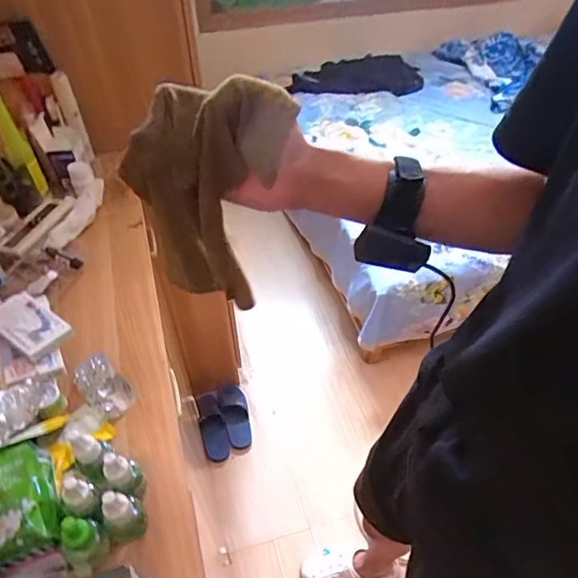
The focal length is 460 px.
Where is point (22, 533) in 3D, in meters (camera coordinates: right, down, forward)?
(-0.268, 0.247, 0.433)

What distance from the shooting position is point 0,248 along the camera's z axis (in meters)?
0.791

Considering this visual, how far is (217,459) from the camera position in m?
1.555

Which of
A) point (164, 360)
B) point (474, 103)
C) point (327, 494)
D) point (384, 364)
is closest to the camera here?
point (164, 360)

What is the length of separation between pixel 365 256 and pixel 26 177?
0.722m

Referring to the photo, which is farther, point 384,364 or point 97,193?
point 384,364

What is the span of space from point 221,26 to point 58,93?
1.831m

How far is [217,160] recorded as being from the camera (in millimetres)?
463

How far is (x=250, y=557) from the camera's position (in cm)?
130.8

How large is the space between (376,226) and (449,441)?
0.231 metres

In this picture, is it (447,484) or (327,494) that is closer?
(447,484)

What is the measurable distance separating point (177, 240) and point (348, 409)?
4.423 ft

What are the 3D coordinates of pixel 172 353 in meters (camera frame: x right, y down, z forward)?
(-0.259, 0.149, 1.022)

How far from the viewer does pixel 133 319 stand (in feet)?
2.771

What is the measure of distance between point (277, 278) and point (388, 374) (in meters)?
0.741

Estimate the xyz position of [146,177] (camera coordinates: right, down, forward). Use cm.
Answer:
(-14.2, -10.6, 48.7)

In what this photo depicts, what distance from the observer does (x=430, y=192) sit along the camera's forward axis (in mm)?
453

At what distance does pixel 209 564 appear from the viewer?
1.290 meters

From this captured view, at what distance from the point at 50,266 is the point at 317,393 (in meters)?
1.209

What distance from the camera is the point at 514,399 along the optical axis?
0.436 meters

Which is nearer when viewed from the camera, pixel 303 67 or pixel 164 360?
pixel 164 360

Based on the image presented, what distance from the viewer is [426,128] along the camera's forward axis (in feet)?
7.188

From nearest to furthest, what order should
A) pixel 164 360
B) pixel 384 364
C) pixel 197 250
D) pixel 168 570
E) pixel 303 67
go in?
pixel 168 570, pixel 197 250, pixel 164 360, pixel 384 364, pixel 303 67
